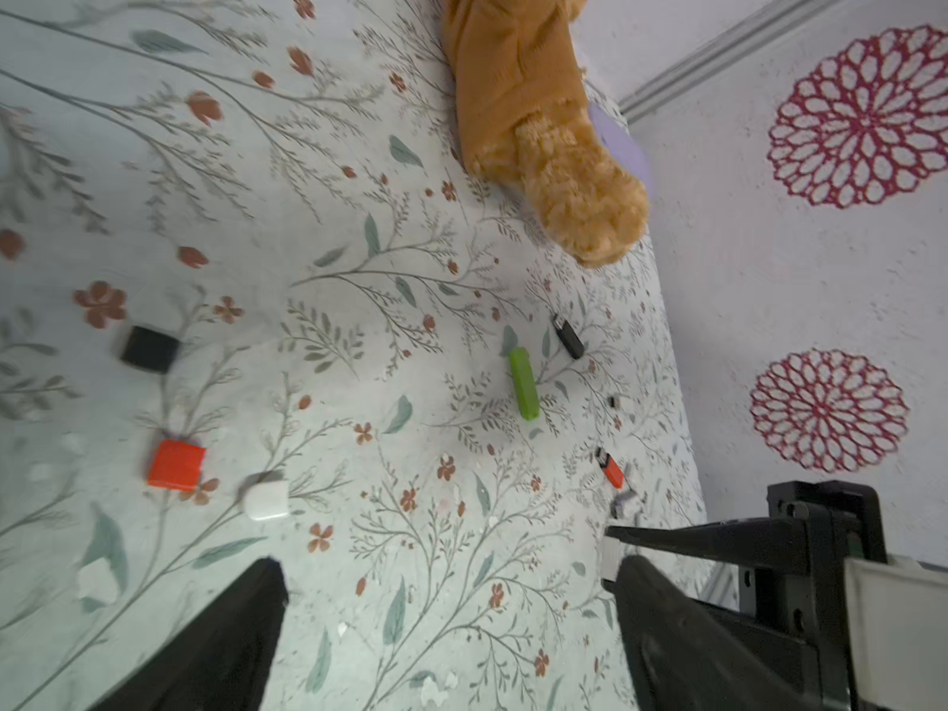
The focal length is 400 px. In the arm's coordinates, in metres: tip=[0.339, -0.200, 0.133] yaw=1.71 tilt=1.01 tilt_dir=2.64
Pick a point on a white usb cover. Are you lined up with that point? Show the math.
White usb cover: at (265, 499)
Going straight down, the gripper lands at: (266, 527)
Gap right in the picture ≈ -0.003 m
Gap up in the picture ≈ 0.012 m
Picture right, in the arm's axes = (cos(yaw), sin(yaw)) = (cos(1.71), sin(1.71)) = (-0.139, 0.990)
Picture up, in the arm's axes = (-sin(yaw), cos(yaw)) = (-0.990, -0.139)
Move = gap right × picture right + gap up × picture up = -0.003 × (-0.139, 0.990) + 0.012 × (-0.990, -0.139) = (-0.011, -0.005) m
Goal = tip + move = (0.339, -0.200) + (-0.011, -0.005) = (0.328, -0.205) m
Length of the move = √((-0.011)² + (-0.005)²) = 0.012 m
Lined up (within 0.02 m)? 0.012 < 0.02, so yes
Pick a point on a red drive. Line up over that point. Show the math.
Red drive: at (608, 465)
Going straight down, the gripper lands at: (266, 527)
Gap right in the picture ≈ 0.351 m
Gap up in the picture ≈ 0.030 m
Picture right, in the arm's axes = (cos(yaw), sin(yaw)) = (cos(1.71), sin(1.71)) = (-0.139, 0.990)
Picture up, in the arm's axes = (-sin(yaw), cos(yaw)) = (-0.990, -0.139)
Move = gap right × picture right + gap up × picture up = 0.351 × (-0.139, 0.990) + 0.030 × (-0.990, -0.139) = (-0.078, 0.343) m
Goal = tip + move = (0.339, -0.200) + (-0.078, 0.343) = (0.261, 0.143) m
Length of the move = √((-0.078)² + 0.343²) = 0.352 m
Already lined up (within 0.02 m)? 0.352 ≥ 0.02, so no
